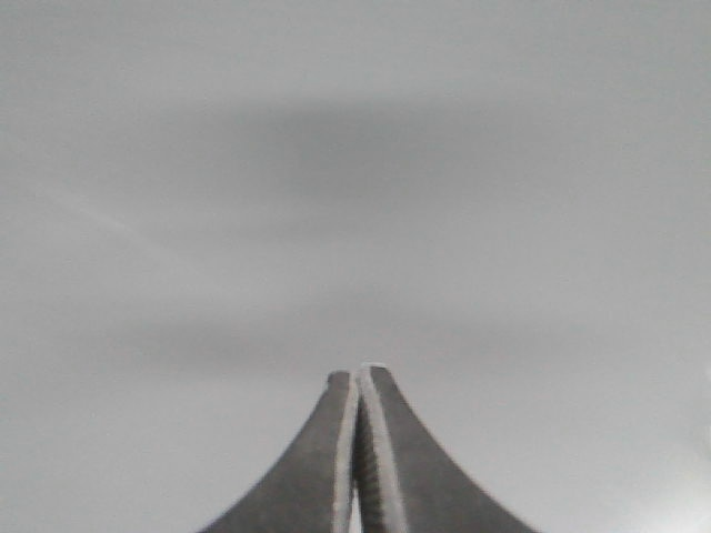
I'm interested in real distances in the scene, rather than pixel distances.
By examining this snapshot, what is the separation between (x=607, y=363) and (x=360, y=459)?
0.211 meters

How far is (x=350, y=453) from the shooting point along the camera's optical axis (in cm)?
8.5

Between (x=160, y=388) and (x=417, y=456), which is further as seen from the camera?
(x=160, y=388)

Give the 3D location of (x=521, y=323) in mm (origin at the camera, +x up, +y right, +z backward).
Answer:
(-33, 79, -266)

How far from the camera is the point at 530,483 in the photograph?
27.6 cm

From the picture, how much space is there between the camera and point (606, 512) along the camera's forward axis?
27.1cm

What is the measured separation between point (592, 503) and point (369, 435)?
0.767 feet

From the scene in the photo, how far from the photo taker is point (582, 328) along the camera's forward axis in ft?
0.873

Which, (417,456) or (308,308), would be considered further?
(308,308)

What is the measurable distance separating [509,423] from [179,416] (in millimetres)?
164

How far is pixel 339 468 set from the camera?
0.077 metres

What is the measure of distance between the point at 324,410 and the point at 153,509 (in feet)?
0.719

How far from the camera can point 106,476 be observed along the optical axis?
268 mm

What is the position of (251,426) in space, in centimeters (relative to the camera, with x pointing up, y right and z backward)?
(-8.5, -5.3, -26.9)

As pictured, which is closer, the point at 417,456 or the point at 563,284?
the point at 417,456

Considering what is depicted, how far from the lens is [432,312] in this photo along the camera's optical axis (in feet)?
0.862

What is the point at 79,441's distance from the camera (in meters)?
0.267

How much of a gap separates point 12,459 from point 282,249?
169 millimetres

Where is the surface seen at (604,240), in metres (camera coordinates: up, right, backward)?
(0.007, 0.116, -0.258)

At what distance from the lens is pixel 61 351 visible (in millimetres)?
261

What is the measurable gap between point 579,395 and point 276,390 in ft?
0.492
